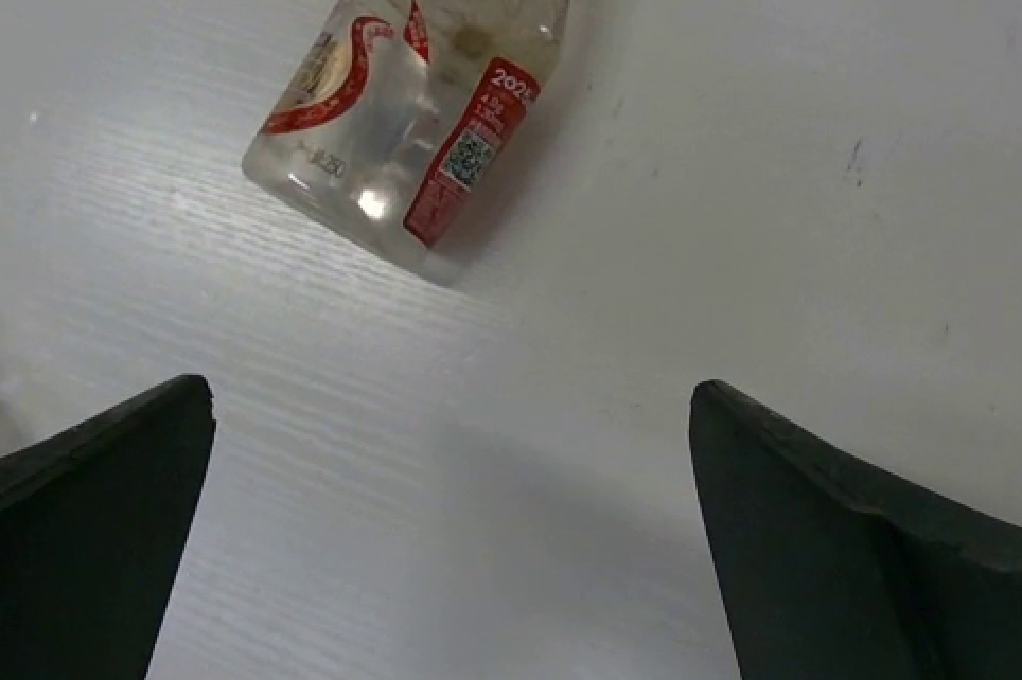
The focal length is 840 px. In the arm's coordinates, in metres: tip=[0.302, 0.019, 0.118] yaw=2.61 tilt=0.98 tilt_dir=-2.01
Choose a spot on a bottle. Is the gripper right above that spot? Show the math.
Bottle: pixel (433, 54)
Spot straight below the gripper: (508, 390)
Error right in the picture ≈ -0.016 m
Error up in the picture ≈ 0.089 m
Picture right, in the arm's axes = (cos(yaw), sin(yaw)) = (cos(2.61), sin(2.61)) = (-0.862, 0.507)
Picture up, in the arm's axes = (-sin(yaw), cos(yaw)) = (-0.507, -0.862)
Move = error right × picture right + error up × picture up = -0.016 × (-0.862, 0.507) + 0.089 × (-0.507, -0.862) = (-0.031, -0.085) m
New position = tip + move = (0.302, 0.019) + (-0.031, -0.085) = (0.271, -0.066) m
Length of the move = √((-0.031)² + (-0.085)²) = 0.090 m
Lined up (within 0.02 m)? 0.090 ≥ 0.02, so no
